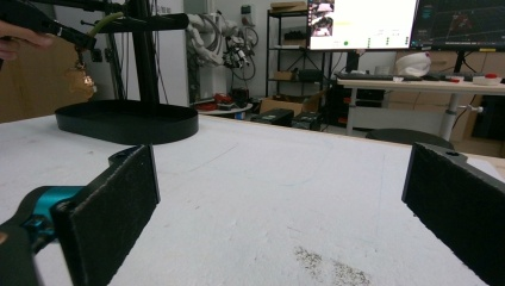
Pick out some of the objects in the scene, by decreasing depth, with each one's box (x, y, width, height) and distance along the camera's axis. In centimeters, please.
cardboard box: [274, 72, 19, 9], 315.9 cm
white desk: [198, 104, 55, 16], 307.2 cm
cardboard box: [282, 39, 24, 9], 293.0 cm
cardboard box: [260, 89, 66, 27], 254.2 cm
cardboard box: [0, 37, 87, 86], 172.2 cm
computer monitor: [307, 0, 110, 51], 156.5 cm
black keyboard: [336, 73, 87, 8], 146.6 cm
white helmet: [395, 52, 36, 24], 144.2 cm
computer monitor: [411, 0, 94, 51], 137.0 cm
white desk: [337, 80, 168, 61], 119.7 cm
black round stool: [366, 129, 88, 21], 105.8 cm
white desk: [0, 116, 484, 170], 24.4 cm

